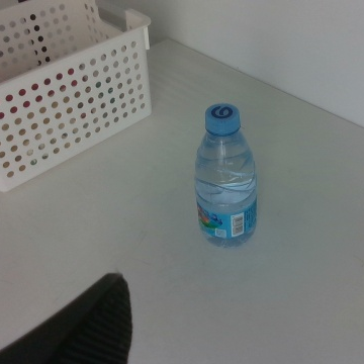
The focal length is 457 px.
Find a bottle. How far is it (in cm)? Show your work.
Position in the image: (226, 177)
Opposite edges: (194, 174), (256, 174)
Size in pixels = 256 - 194 = 62 px
True size ≈ 6.1 cm
Depth = focal length × true size / size in pixels = 457 × 6.1 / 62 = 45.0 cm
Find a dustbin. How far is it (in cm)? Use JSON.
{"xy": [48, 101], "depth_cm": 54.5}
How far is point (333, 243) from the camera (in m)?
0.517
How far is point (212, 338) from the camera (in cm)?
43.5
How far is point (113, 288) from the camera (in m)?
0.103
